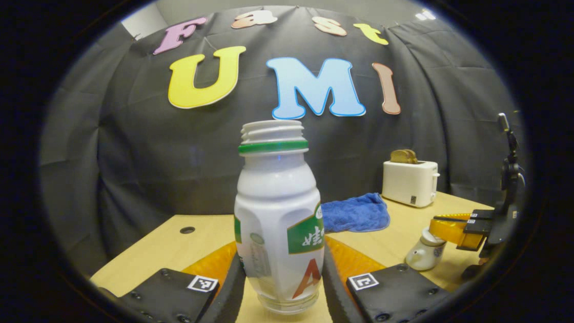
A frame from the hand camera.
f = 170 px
* **the surface at (376, 102) camera depth:** 636 millimeters.
* **the surface at (326, 227) depth (from camera):** 409 millimeters.
* **the surface at (280, 188) depth:** 80 millimeters.
